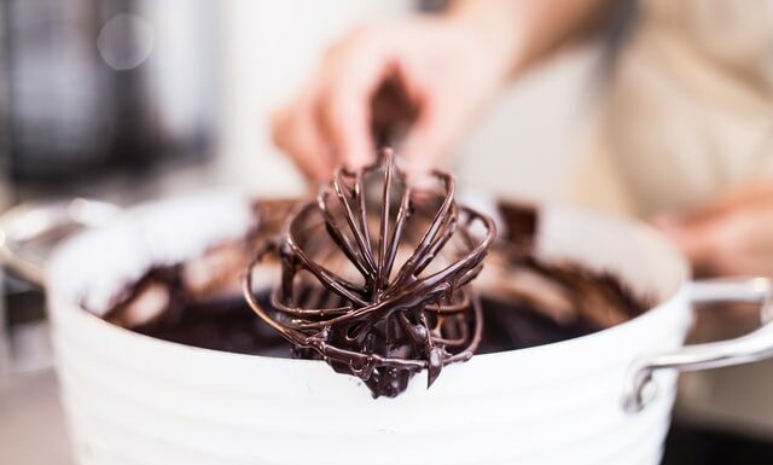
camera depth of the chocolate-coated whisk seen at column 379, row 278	36.6 cm.
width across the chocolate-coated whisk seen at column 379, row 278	7.0 cm.
